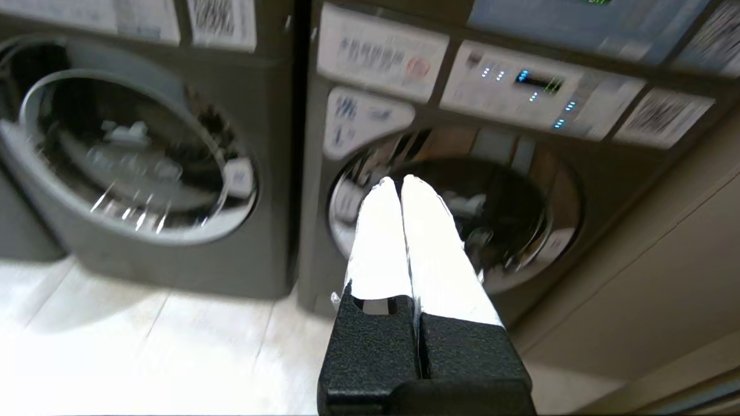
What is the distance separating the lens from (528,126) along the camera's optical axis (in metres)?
0.652

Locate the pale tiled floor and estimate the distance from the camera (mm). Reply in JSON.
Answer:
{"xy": [98, 339], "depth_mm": 1135}

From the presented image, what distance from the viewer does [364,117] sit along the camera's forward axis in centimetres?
68.8

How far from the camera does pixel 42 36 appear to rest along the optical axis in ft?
2.097

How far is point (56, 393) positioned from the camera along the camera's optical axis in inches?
40.50

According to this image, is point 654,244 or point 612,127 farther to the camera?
point 654,244

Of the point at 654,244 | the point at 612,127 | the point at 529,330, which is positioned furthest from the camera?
the point at 529,330

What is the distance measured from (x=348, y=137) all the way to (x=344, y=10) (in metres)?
0.224

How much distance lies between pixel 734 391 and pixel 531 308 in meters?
0.712

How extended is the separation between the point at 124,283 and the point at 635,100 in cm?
141.5

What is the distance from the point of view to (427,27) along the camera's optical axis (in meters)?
0.556

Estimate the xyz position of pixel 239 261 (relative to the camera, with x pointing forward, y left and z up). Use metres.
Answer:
(1.106, 0.366, -0.149)

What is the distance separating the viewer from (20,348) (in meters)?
1.084

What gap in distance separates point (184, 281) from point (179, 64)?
2.463 ft

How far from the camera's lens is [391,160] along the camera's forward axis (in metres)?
0.752

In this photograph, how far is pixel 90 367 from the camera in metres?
1.086

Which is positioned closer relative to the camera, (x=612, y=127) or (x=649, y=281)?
(x=612, y=127)

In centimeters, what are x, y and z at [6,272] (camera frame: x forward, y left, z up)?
(121.6, 113.2, -20.0)
